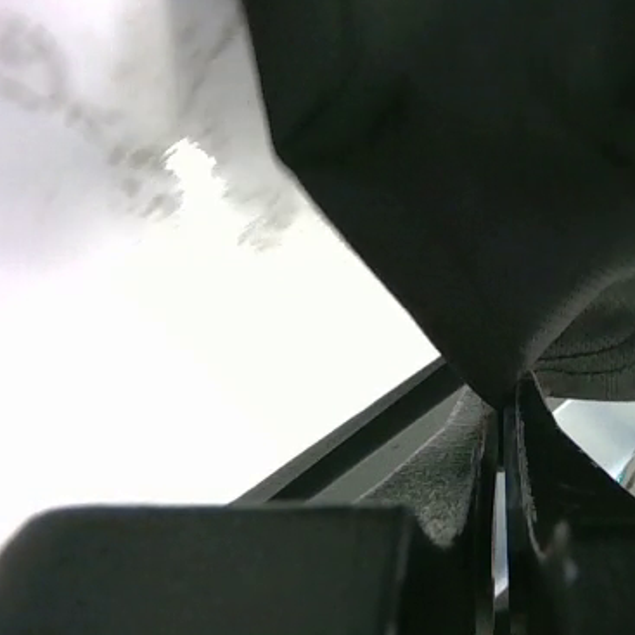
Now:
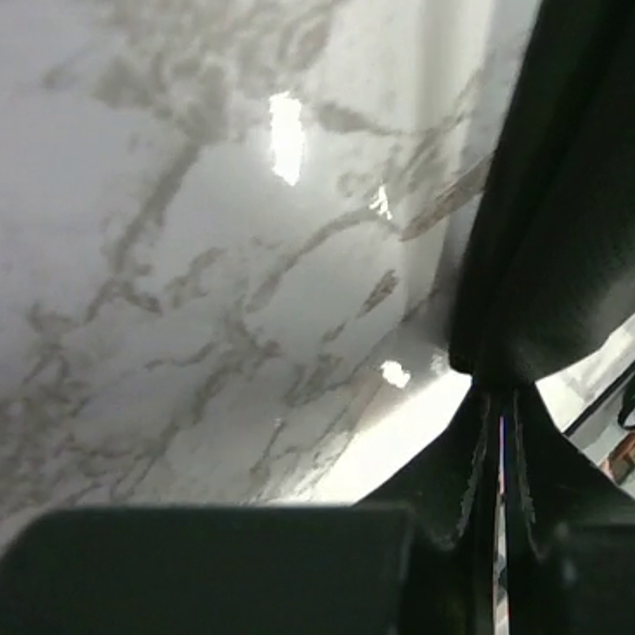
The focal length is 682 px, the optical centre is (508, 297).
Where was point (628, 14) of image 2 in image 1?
moved
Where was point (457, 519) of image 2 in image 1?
on the gripper
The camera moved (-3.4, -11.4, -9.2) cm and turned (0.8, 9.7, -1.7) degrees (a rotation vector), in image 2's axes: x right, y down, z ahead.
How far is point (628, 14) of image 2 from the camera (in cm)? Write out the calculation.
In image 1: it moved, so can't triangulate
Estimated depth ≈ 8.6 cm
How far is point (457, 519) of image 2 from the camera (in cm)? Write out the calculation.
In image 1: it moves with the camera, so can't triangulate
Estimated depth ≈ 7.2 cm
